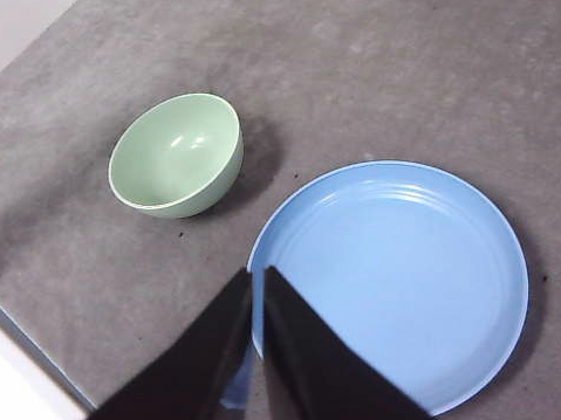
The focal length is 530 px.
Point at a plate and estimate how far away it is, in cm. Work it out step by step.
Location: (403, 256)
Opposite edges: (261, 230), (522, 322)
Size in pixels = sqrt((522 - 261)**2 + (322 - 230)**2) = 277 px
Physical size ~ 19.5 cm
Distance = focal length * physical size / size in pixels = 530 * 19.5 / 277 = 37.3 cm
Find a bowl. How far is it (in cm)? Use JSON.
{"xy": [177, 159], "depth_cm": 55.6}
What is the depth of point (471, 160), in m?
0.435
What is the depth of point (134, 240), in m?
0.510
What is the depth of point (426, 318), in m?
0.371
